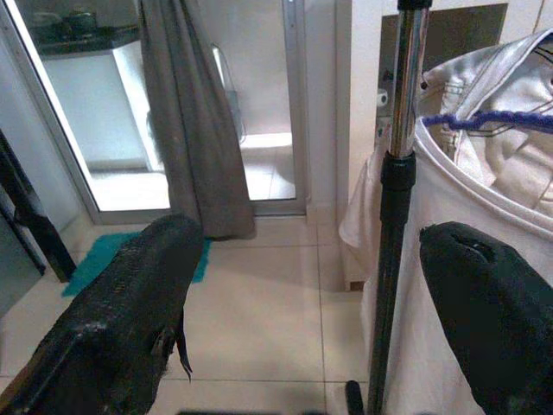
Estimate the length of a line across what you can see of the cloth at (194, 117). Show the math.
Physical span ≈ 24.6 cm
Endpoints: (153, 127), (230, 109)
Apparent span = √((230 − 153)² + (127 − 109)²) = 79 px
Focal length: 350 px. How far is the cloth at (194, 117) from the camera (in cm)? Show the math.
Depth = focal length × physical span / apparent span = 350 × 24.6 / 79 = 109.0 cm
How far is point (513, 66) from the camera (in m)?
0.33
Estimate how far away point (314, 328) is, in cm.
100.8
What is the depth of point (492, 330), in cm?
6.8
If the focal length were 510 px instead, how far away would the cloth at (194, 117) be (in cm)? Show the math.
Depth = focal length × physical span / apparent span = 510 × 24.6 / 79 = 158.8 cm
